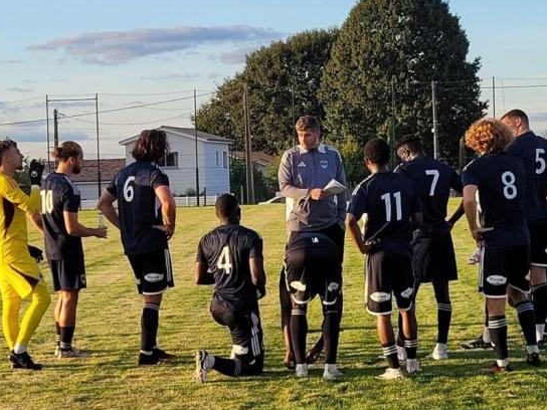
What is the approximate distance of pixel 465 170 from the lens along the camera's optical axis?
724cm

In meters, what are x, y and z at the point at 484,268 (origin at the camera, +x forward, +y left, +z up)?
(7.19, -1.77, -0.54)

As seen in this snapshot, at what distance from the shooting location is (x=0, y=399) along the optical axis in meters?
6.84

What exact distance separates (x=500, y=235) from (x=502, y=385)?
1.22 meters

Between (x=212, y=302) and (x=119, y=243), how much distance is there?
1695 cm

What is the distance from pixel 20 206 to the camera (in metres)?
7.78

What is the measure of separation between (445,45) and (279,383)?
5553cm

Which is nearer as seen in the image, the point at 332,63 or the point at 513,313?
the point at 513,313

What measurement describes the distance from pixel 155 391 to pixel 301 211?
1.93 meters

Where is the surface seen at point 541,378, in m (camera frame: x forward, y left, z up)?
(6.98, -2.19, -1.42)

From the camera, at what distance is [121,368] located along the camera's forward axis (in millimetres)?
7896

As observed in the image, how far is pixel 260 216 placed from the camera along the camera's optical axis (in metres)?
36.0

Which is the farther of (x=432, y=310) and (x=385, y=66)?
(x=385, y=66)

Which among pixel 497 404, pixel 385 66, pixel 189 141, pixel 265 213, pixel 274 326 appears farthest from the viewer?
pixel 189 141

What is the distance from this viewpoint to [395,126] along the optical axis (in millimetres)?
58843

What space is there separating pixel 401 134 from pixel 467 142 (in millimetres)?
52196

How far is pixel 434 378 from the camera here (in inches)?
280

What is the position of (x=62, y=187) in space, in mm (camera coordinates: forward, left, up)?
(8189, 2011, 168)

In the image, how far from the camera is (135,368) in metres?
7.88

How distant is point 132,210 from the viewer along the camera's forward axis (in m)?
7.77

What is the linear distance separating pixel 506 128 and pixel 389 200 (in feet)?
3.99

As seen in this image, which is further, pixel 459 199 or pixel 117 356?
pixel 459 199

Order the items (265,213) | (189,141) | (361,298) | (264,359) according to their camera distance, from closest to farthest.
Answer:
(264,359) → (361,298) → (265,213) → (189,141)
